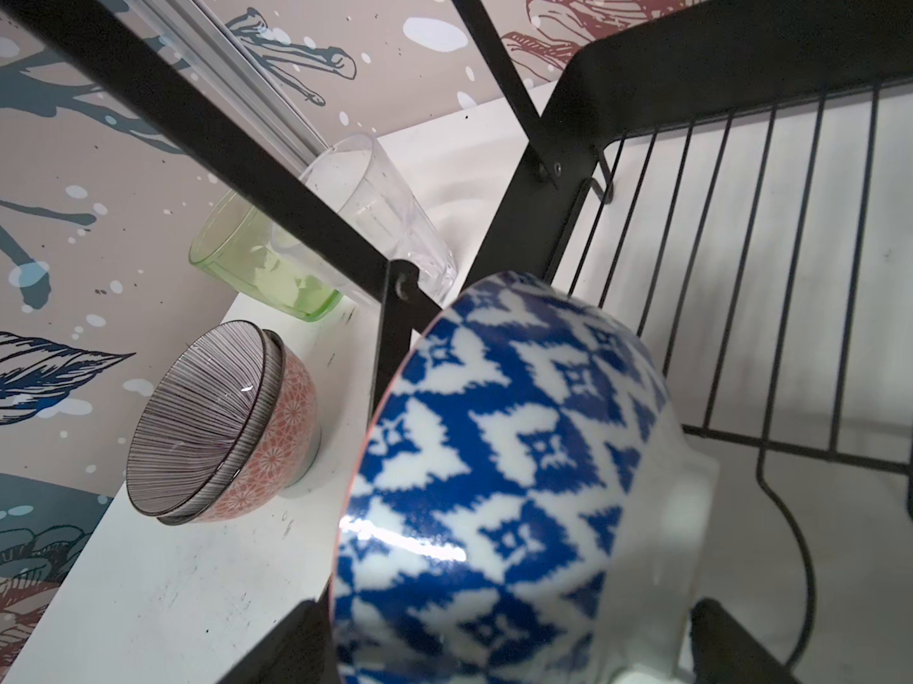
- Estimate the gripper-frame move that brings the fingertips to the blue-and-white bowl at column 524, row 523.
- 0.4 centimetres to the right, 3.3 centimetres up, 0.7 centimetres back
